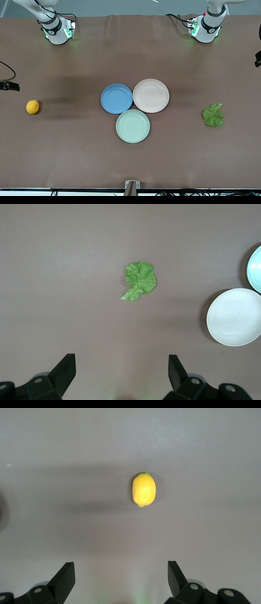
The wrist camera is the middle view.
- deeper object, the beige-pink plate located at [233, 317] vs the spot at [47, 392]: The beige-pink plate located at [233, 317]
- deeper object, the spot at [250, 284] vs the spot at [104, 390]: The spot at [104, 390]
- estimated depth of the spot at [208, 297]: 23.8 inches
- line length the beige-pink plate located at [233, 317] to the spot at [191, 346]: 7.6 inches
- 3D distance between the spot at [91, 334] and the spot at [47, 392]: 22.6 inches
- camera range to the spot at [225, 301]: 23.3 inches
